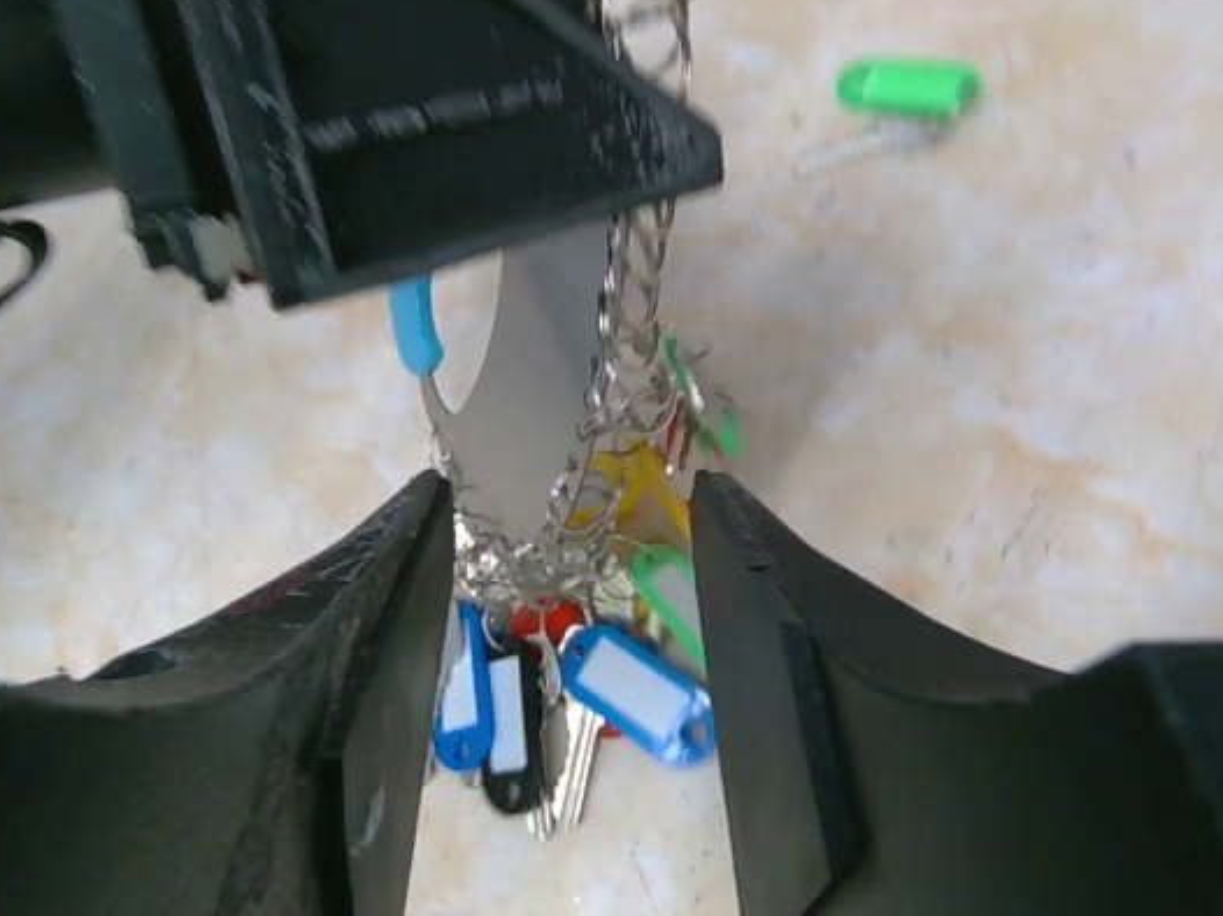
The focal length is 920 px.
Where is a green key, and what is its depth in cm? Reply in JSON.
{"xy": [924, 89], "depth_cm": 30.4}
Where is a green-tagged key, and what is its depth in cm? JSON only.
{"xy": [661, 573], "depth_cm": 24.3}
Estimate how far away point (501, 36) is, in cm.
14.9
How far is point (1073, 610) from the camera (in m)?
0.228
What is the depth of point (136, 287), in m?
0.404
